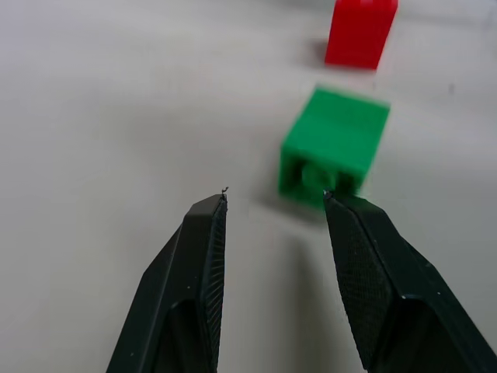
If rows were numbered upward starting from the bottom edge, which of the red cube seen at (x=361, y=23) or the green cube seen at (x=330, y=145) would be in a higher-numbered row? the red cube
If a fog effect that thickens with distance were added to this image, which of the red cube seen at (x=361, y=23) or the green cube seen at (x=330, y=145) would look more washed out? the red cube
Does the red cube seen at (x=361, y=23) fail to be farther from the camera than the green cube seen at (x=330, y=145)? no
